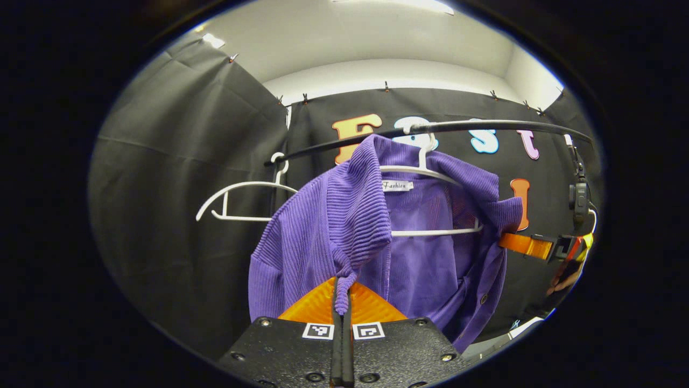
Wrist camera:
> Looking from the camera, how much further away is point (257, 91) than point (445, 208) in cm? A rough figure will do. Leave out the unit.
44
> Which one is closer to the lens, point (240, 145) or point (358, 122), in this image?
point (240, 145)
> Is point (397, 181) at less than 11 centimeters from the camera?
no
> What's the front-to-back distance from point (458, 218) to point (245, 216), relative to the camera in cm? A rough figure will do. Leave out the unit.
39
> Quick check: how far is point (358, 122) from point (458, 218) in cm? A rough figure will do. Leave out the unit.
80
